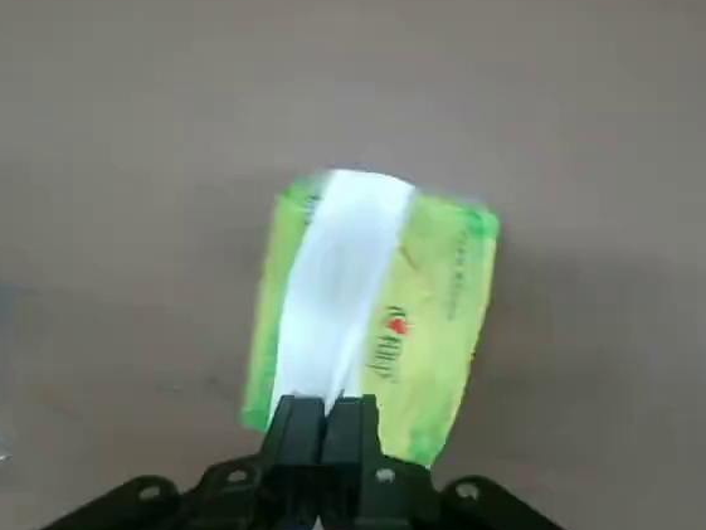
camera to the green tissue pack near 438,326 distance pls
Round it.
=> Its depth is about 22 cm.
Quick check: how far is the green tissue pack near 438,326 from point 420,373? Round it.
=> Estimated: 2 cm.
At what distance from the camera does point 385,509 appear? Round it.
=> Depth: 9 cm.
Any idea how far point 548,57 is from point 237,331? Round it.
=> My estimate is 23 cm.
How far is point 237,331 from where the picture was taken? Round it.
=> It's roughly 29 cm from the lens.
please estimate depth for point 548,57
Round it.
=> About 26 cm.
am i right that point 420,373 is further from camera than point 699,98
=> No
